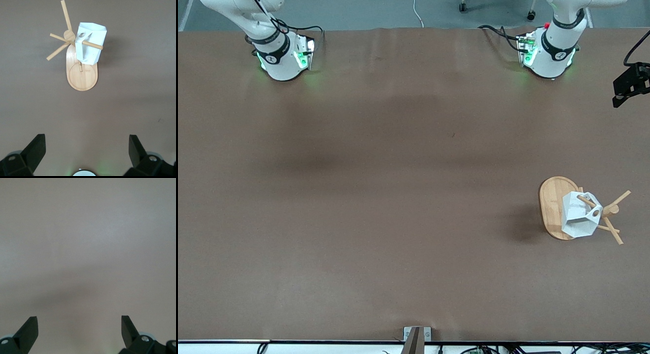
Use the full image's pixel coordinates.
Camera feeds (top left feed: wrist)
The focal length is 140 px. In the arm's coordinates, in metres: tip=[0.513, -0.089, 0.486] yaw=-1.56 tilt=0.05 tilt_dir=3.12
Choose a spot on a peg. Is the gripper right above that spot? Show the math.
Peg: at (93, 45)
Going straight down, the gripper lands at: (94, 88)
Gap right in the picture ~ 0.007 m
Gap up in the picture ~ 0.144 m
Picture right, in the arm's axes = (cos(yaw), sin(yaw)) = (cos(-1.56), sin(-1.56)) = (0.011, -1.000)
Picture up, in the arm's axes = (-sin(yaw), cos(yaw)) = (1.000, 0.011)
Move = gap right * picture right + gap up * picture up = 0.007 * (0.011, -1.000) + 0.144 * (1.000, 0.011) = (0.144, -0.005) m
New position = tip + move = (0.513, -0.089) + (0.144, -0.005) = (0.657, -0.094) m
Length of the move = sqrt(0.144**2 + (-0.005)**2) = 0.144 m
Lined up (within 0.02 m)? 0.144 >= 0.02, so no
